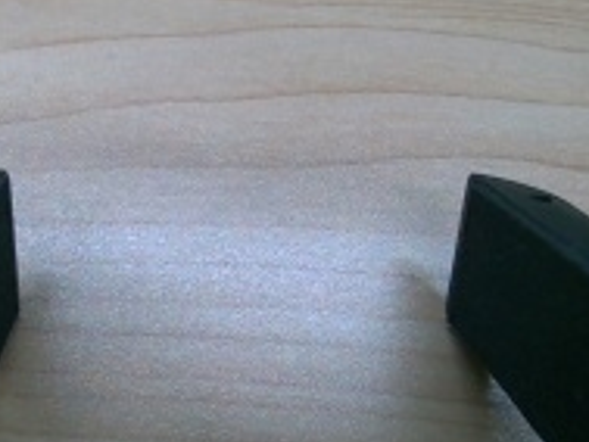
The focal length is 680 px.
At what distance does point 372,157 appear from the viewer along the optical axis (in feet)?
0.40

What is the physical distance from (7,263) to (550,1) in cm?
11.6

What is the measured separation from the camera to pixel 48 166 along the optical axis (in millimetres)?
110

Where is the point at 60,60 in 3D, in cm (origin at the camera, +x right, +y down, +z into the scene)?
(-4.3, -3.0, 12.0)

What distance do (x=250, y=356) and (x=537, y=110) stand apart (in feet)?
0.23

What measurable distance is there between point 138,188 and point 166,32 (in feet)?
0.11

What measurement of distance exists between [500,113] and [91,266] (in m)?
0.08

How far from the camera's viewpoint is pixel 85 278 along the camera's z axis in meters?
0.10

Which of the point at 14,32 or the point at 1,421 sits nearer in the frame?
the point at 1,421

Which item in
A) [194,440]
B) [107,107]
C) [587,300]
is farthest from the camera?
[107,107]

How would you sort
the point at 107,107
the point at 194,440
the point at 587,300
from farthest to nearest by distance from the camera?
1. the point at 107,107
2. the point at 194,440
3. the point at 587,300

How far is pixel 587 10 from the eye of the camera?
0.14 m

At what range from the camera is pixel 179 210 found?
0.362 ft

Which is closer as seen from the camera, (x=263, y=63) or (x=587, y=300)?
(x=587, y=300)

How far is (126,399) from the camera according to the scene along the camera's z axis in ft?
0.32

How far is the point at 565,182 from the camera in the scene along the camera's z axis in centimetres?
12.4

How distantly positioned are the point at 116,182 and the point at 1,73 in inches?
1.26

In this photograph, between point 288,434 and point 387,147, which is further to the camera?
point 387,147

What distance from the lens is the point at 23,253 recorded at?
0.338 ft

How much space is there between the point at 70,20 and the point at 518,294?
0.09m

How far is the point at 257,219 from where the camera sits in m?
0.11

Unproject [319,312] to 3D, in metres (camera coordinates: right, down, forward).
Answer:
(0.003, 0.014, 0.107)

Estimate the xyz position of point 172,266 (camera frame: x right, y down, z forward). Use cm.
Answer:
(-1.9, 0.7, 10.6)
